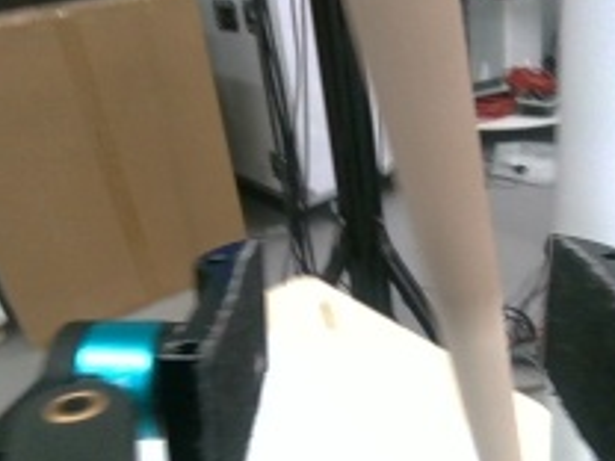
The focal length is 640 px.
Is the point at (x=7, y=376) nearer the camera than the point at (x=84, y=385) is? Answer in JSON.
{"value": false}
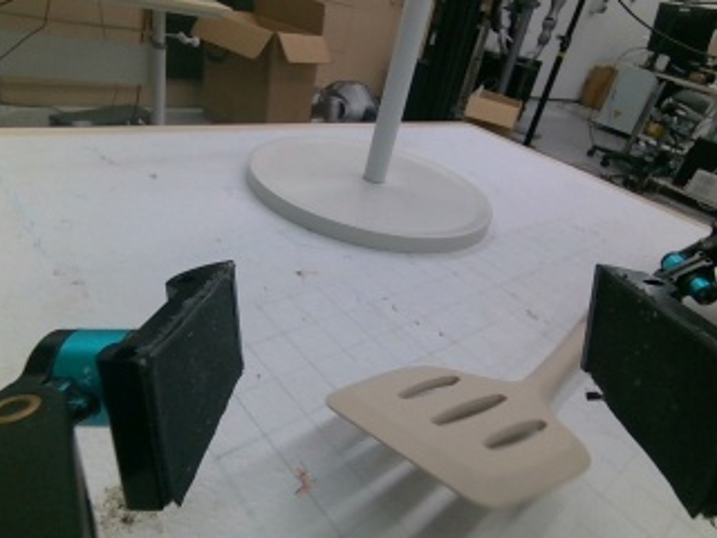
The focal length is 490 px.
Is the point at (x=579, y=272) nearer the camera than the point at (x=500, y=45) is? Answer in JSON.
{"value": true}
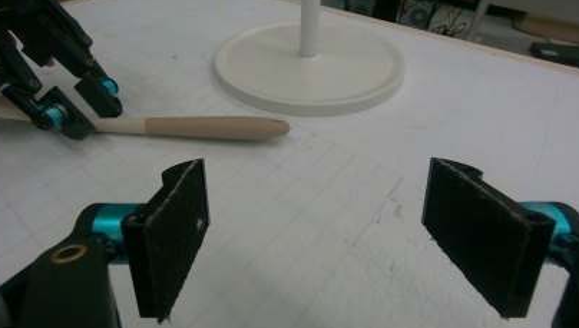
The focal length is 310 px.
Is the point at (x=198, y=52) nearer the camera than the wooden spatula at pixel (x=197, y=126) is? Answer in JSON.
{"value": false}
